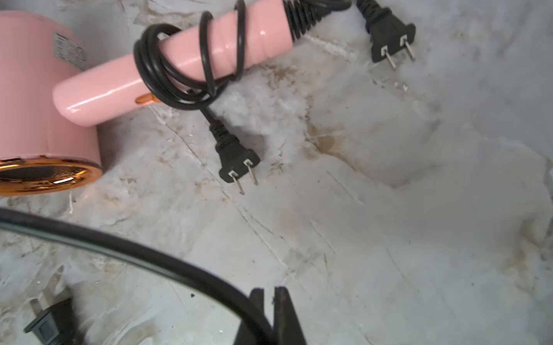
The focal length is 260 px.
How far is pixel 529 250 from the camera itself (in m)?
0.155

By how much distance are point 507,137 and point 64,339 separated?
329 mm

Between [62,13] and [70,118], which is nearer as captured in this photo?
[70,118]

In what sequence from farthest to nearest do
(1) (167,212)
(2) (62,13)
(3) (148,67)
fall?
(2) (62,13), (1) (167,212), (3) (148,67)

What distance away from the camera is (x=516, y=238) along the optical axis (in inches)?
6.16

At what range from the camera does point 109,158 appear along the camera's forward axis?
0.708ft

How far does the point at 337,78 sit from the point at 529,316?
6.67 inches

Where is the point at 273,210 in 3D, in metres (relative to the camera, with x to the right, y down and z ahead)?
(-0.002, 0.024, 0.184)

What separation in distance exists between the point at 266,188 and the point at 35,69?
0.565ft

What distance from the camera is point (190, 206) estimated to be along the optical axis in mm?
197

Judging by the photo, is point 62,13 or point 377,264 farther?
point 62,13

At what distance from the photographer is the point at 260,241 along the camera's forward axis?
184 mm

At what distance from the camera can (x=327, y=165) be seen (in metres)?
0.181

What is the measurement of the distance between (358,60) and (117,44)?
212 mm

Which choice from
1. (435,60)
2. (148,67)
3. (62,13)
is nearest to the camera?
(148,67)

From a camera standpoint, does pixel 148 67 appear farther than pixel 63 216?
No

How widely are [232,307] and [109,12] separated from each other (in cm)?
28.1

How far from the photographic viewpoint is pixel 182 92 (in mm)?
170

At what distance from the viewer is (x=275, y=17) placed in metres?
0.149

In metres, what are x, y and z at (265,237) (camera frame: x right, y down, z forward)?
(-0.008, 0.041, 0.184)

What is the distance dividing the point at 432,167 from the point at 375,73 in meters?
0.070

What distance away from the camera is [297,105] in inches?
7.43

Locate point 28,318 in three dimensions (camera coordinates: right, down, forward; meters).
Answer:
(-0.202, 0.110, 0.214)
